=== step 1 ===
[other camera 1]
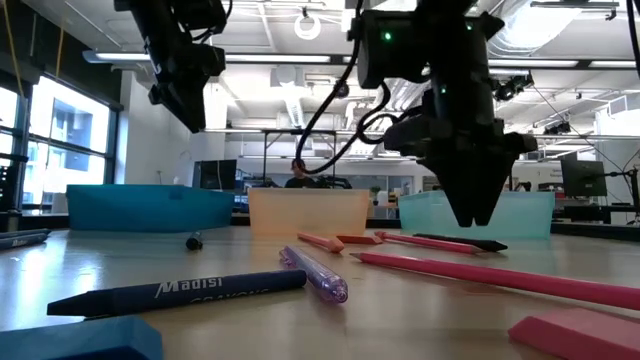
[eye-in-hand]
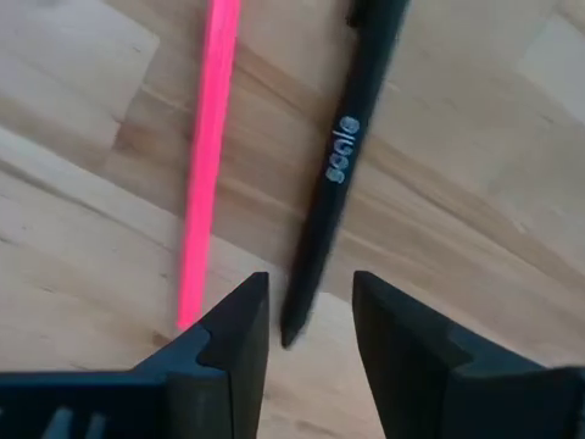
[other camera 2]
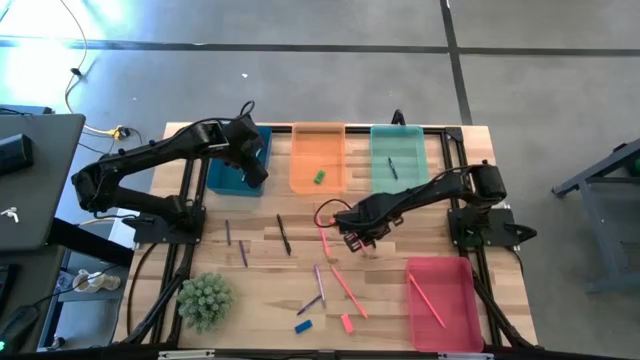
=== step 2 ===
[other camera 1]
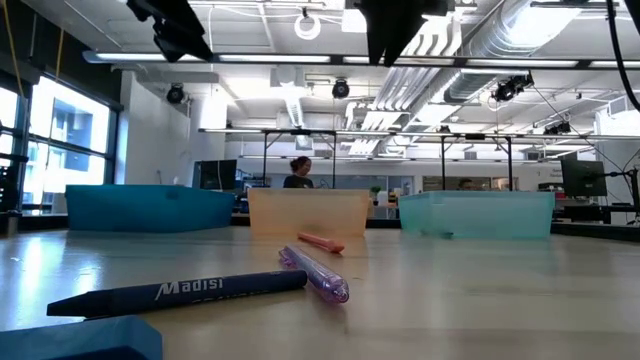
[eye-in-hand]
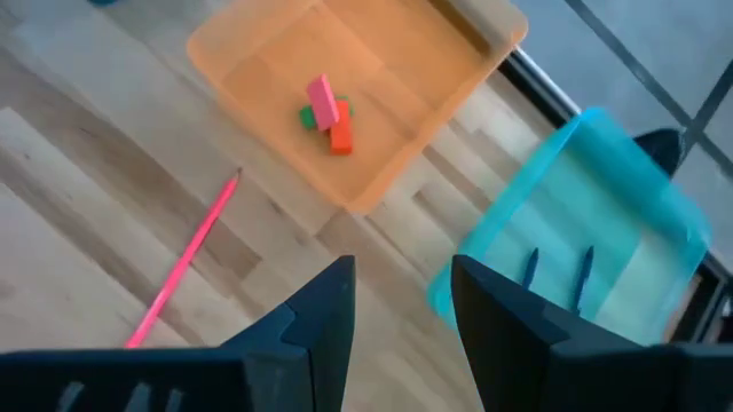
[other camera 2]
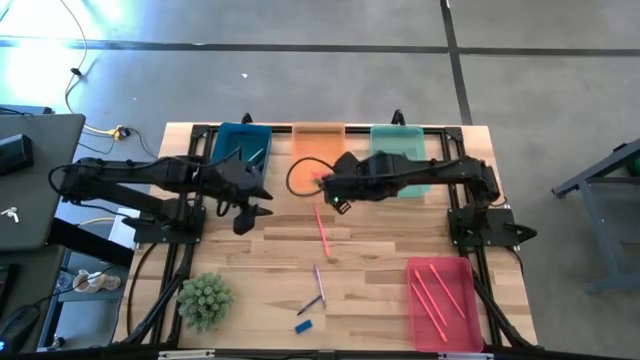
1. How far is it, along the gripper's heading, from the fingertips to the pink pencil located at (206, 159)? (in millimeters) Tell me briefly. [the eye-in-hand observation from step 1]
17 millimetres from the fingertips.
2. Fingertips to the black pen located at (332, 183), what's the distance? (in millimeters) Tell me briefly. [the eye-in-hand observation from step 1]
30 millimetres away.
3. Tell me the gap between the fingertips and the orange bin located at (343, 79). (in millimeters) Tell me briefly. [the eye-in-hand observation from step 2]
298 millimetres.
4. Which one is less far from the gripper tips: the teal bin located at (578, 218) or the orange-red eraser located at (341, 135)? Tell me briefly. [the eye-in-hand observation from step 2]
Looks like the orange-red eraser.
